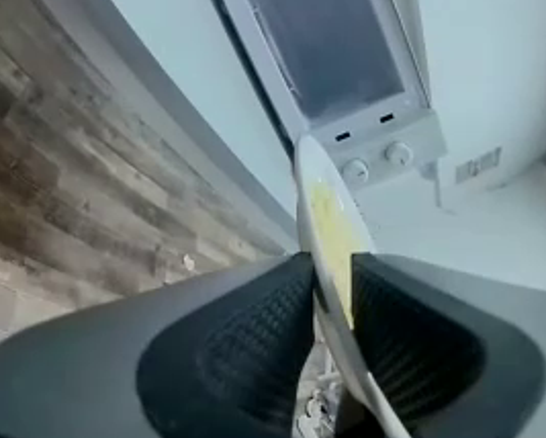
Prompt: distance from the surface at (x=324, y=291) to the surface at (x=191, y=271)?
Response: About 133.6 centimetres.

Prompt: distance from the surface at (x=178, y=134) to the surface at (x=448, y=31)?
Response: About 191.7 centimetres.

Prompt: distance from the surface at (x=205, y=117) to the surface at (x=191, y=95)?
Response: About 2.6 centimetres.

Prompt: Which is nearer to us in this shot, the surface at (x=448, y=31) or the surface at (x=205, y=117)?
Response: The surface at (x=205, y=117), I think.

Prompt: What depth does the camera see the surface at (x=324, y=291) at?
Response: 11.8 centimetres, roughly.

